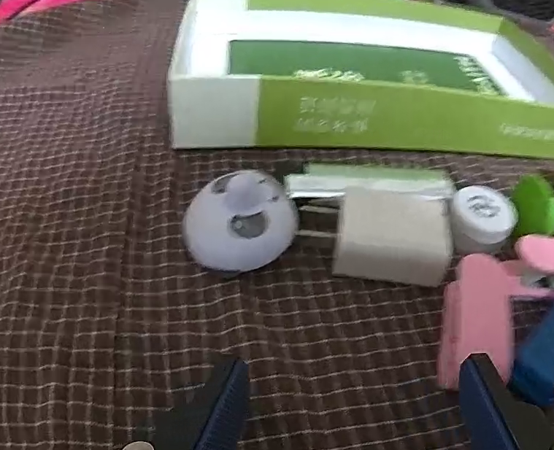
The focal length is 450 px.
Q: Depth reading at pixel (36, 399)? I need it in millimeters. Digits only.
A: 116
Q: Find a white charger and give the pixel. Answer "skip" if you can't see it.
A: (391, 238)
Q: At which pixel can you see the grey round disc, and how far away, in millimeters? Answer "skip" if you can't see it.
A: (241, 223), 151 mm
